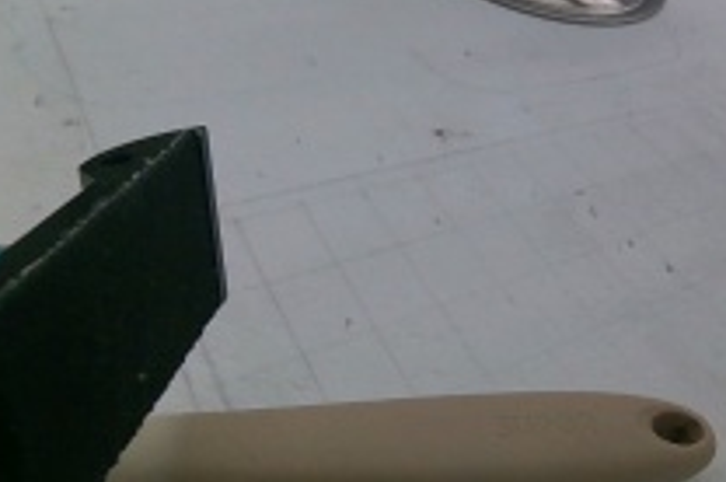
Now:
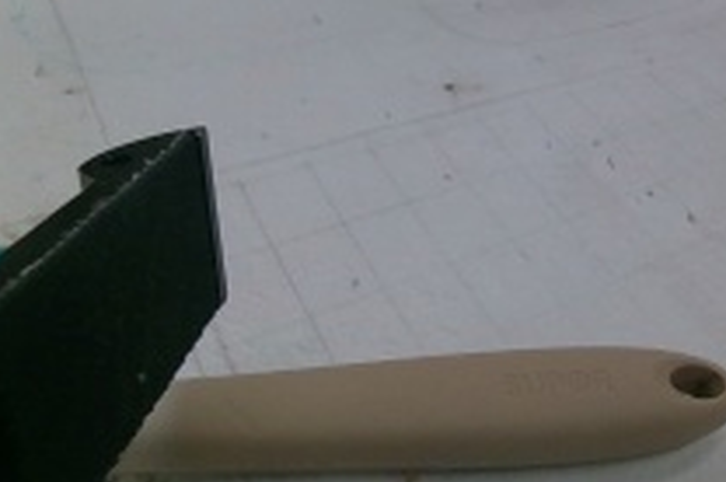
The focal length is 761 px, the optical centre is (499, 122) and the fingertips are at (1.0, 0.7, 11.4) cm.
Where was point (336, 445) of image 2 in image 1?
out of view
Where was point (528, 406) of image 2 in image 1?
[517, 448]
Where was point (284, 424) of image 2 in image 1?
[281, 460]
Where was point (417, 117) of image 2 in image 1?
[408, 160]
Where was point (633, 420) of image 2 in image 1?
[616, 464]
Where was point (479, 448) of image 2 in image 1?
out of view
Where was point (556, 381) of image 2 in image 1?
[544, 425]
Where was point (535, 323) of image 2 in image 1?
[521, 366]
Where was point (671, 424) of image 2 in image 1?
[652, 469]
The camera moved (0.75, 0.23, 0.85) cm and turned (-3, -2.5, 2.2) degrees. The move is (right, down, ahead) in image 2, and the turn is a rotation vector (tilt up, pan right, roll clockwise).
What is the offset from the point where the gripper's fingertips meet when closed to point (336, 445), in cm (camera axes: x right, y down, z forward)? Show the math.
Match in image 1: out of view, so can't triangulate
Depth ≈ 14.4 cm
Right of the camera = (x - centre x) * depth / focal length = (336 - 499) * 14.4 / 761 = -3.1 cm
Down from the camera = (y - centre y) * depth / focal length = (445 - 122) * 14.4 / 761 = 6.1 cm
From the fingertips = (right, down, depth) - fingertips = (-3.1, 6.1, 14.4) - (1.0, 0.7, 11.4) = (-4.1, 5.4, 3.0) cm
Is that point where the fingertips would close? no
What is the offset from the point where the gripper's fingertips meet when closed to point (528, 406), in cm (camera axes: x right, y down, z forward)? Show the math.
Match in image 1: (517, 448)
Lens distortion: small
With the camera's turn undone = (517, 448) rotated by (3, 2.5, -2.2) degrees = (561, 401)
Shift in x = 561 - 528 = 33 px
Pixels from centre = 561 - 499 = 62 px
Depth = (focal length * move right - pixels from centre * move ahead) / shift = (761 * 0.75 - 62 * 0.85) / 33 = (570.75 - 52.7) / 33 = 518.05 / 33 = 15.7 cm
Right of the camera = (x - centre x) * depth / focal length = (528 - 499) * 15.7 / 761 = 0.6 cm
Down from the camera = (y - centre y) * depth / focal length = (406 - 122) * 15.7 / 761 = 5.9 cm
From the fingertips = (right, down, depth) - fingertips = (0.6, 5.9, 15.7) - (1.0, 0.7, 11.4) = (-0.4, 5.2, 4.3) cm
Is that point where the fingertips would close? no
